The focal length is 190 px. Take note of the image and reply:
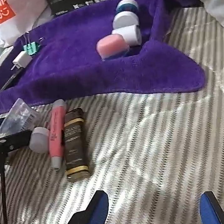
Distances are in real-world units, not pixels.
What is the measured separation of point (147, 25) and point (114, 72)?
134 millimetres

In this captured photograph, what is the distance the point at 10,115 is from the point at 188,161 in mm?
205

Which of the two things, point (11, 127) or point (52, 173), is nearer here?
point (52, 173)

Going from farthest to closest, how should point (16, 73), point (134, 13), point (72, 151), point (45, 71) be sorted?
point (16, 73), point (45, 71), point (134, 13), point (72, 151)

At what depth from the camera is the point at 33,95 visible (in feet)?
0.827

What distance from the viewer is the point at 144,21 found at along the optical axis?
28.3 cm

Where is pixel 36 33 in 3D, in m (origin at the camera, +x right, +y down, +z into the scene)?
(-0.184, -0.187, 0.407)

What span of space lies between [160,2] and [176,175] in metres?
0.242

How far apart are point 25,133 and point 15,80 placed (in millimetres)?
167

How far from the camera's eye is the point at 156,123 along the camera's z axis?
0.567 ft

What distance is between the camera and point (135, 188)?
0.144 m

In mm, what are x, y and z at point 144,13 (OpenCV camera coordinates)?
(45, -166, 293)

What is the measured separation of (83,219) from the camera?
0.078 m

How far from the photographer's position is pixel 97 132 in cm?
19.4

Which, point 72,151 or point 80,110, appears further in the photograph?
point 80,110

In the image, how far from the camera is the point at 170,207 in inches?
4.91

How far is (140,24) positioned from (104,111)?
0.536 ft

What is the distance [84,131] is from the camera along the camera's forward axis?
198 mm

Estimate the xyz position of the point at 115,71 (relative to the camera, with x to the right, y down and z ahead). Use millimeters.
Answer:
(2, -40, 192)

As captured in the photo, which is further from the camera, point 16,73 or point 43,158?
point 16,73

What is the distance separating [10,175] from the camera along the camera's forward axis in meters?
0.215

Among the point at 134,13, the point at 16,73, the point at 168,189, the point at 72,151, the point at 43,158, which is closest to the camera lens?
the point at 168,189

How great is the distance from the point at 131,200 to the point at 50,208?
0.278 ft
